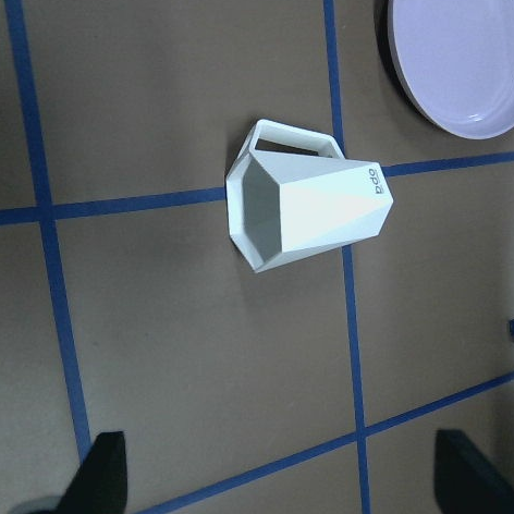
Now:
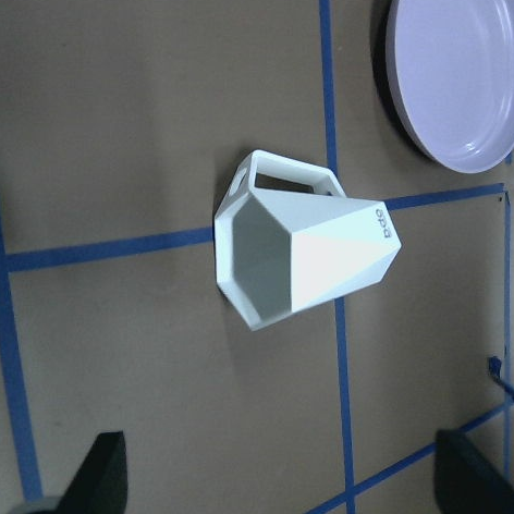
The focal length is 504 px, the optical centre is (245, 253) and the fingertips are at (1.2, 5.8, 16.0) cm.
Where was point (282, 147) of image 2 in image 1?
[289, 117]
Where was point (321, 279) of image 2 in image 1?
[312, 227]
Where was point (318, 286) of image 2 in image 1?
[309, 232]
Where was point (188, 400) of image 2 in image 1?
[205, 333]
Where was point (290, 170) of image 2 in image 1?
[294, 137]
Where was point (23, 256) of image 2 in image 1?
[66, 207]
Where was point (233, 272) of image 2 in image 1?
[243, 225]
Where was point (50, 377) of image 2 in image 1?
[89, 305]
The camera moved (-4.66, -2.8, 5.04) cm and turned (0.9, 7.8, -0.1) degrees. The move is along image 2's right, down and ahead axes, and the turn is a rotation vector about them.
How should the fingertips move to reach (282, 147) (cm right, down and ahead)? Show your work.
In image 1: (289, 117)
Lens distortion: small
With the camera's turn undone = (289, 117) rotated by (-0.9, -7.8, 0.1) degrees = (220, 126)
Parallax in x = 220 - 282 = -62 px
Pixels from centre = 220 - 245 = -25 px
Depth = (focal length × move right - pixels from centre × move ahead) / parallax = (504 × (-4.66) - (-25) × 5.04) / (-62) = (-2348.64 - (-126)) / (-62) = -2222.64 / (-62) = 35.8 cm
Right of the camera = (x - centre x) × depth / focal length = (282 - 245) × 35.8 / 504 = 2.6 cm
Down from the camera = (y - centre y) × depth / focal length = (147 - 253) × 35.8 / 504 = -7.5 cm
Offset = (right, down, depth) - fingertips = (2.6, -7.5, 35.8) - (1.2, 5.8, 16.0) = (1.4, -13.3, 19.8) cm
Is that point where the fingertips would close? no
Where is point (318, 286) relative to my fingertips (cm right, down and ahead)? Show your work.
In image 1: (309, 232)
Lens distortion: small
With the camera's turn undone = (309, 232) rotated by (-0.9, -7.8, 0.1) degrees = (240, 240)
Parallax in x = 240 - 318 = -78 px
Pixels from centre = 240 - 245 = -5 px
Depth = (focal length × move right - pixels from centre × move ahead) / parallax = (504 × (-4.66) - (-5) × 5.04) / (-78) = (-2348.64 - (-25.2)) / (-78) = -2323.44 / (-78) = 29.8 cm
Right of the camera = (x - centre x) × depth / focal length = (318 - 245) × 29.8 / 504 = 4.3 cm
Down from the camera = (y - centre y) × depth / focal length = (286 - 253) × 29.8 / 504 = 2.0 cm
Offset = (right, down, depth) - fingertips = (4.3, 2.0, 29.8) - (1.2, 5.8, 16.0) = (3.1, -3.8, 13.8) cm
Is that point where the fingertips would close? no
